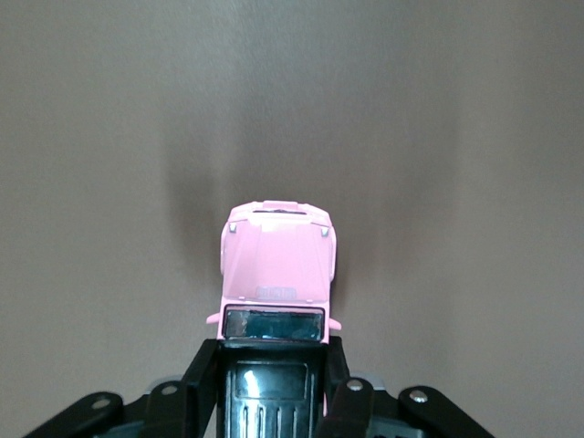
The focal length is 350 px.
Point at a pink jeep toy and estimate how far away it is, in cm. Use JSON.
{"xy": [278, 244], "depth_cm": 14.7}
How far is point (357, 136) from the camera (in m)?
0.174
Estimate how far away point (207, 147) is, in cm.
17.3
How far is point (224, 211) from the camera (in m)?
0.178
